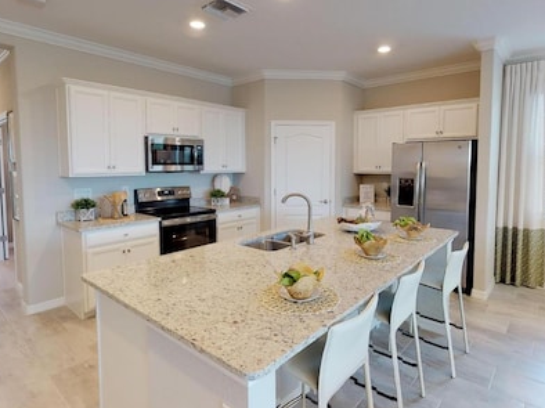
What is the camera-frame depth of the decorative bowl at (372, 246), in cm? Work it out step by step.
Edge pixels: (353, 240), (387, 240)
Actual size across the line of sight ≈ 20.3 cm
Apparent size = 387 − 353 = 34 px
Focal length ≈ 350 px
Distance = focal length × actual size / apparent size = 350 × 20.3 / 34 = 209.0 cm
